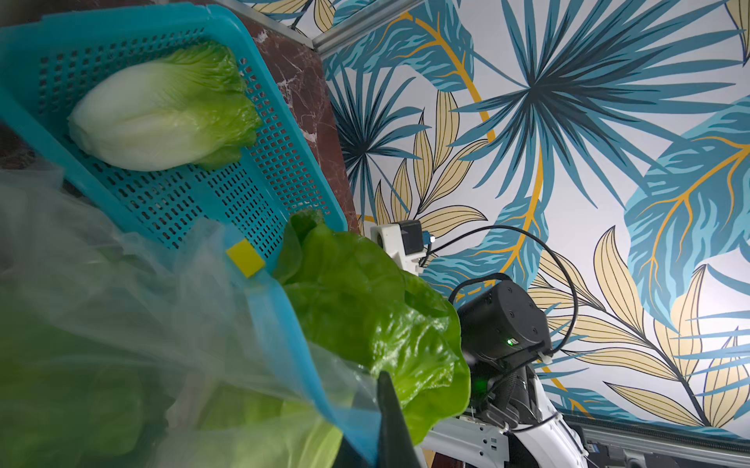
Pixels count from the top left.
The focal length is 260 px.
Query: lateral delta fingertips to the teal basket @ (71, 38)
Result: 23.4 centimetres left
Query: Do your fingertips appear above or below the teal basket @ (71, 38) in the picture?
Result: below
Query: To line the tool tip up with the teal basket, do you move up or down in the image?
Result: up
